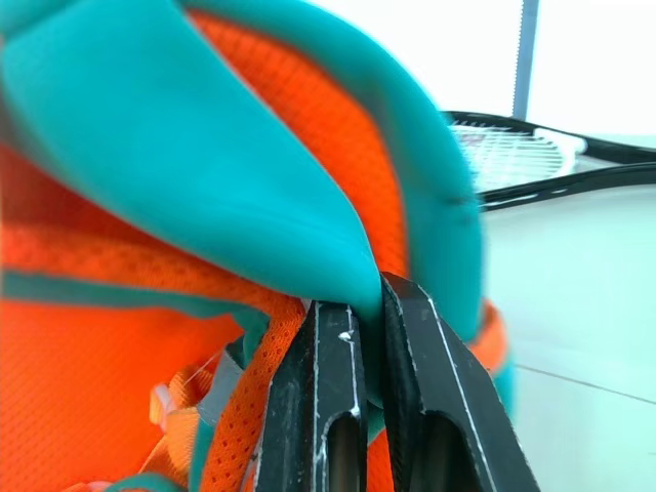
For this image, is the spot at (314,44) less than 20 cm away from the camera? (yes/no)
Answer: yes
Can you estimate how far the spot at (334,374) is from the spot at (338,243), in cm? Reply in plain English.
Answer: The segment joining the spot at (338,243) and the spot at (334,374) has a length of 2.7 cm.
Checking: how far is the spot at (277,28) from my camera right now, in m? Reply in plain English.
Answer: The distance from the camera to the spot at (277,28) is 0.091 m.
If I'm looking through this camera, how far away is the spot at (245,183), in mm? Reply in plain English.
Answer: Seen from the camera, the spot at (245,183) lies at a depth of 79 mm.
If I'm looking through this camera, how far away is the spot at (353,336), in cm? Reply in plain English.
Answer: The distance between the lens and the spot at (353,336) is 7.0 cm.
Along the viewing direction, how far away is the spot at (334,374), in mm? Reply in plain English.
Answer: Relative to the camera, the spot at (334,374) sits at a depth of 64 mm.
